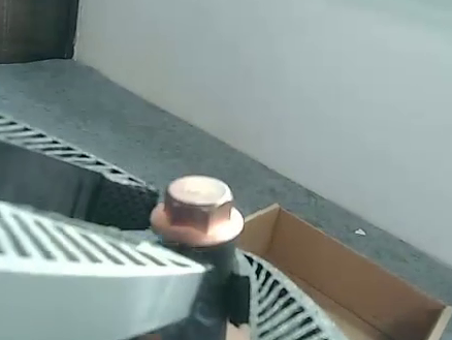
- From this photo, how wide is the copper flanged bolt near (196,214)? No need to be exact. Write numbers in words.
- Two centimetres
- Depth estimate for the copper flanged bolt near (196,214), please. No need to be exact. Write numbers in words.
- Ten centimetres
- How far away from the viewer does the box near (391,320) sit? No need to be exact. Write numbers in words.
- Thirty-four centimetres
